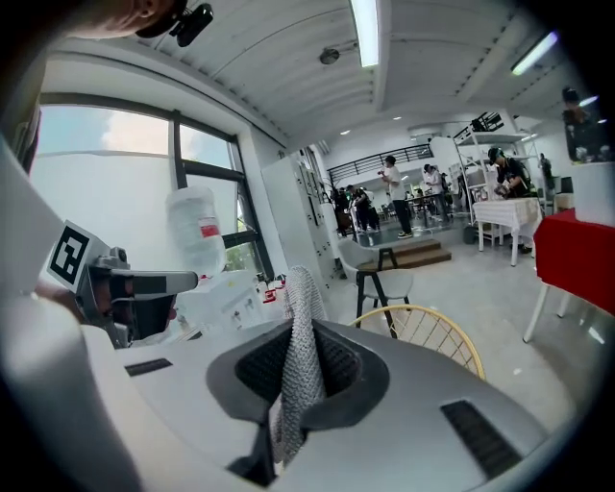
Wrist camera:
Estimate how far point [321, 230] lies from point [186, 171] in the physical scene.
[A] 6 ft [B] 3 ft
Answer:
[A] 6 ft
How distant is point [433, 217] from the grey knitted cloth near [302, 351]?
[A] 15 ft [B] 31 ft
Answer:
[A] 15 ft
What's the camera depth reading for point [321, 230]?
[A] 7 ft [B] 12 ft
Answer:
[A] 7 ft
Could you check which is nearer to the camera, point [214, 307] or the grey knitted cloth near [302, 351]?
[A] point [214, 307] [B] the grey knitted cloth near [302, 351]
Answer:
[B] the grey knitted cloth near [302, 351]
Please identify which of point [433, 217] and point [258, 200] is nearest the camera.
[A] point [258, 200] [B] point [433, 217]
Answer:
[A] point [258, 200]
